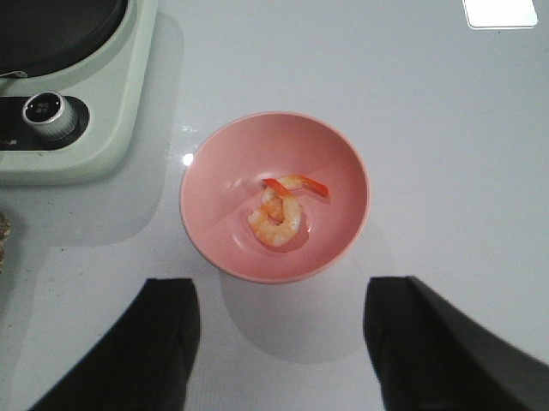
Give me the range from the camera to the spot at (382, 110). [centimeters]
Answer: 39.7 centimeters.
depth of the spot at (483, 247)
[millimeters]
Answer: 335 millimeters.
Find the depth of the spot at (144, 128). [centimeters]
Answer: 40.1 centimeters.
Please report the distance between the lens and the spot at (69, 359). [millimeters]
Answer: 315 millimeters.
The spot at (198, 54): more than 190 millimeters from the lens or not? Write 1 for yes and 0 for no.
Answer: 1
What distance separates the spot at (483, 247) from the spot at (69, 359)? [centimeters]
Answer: 32.6 centimeters.
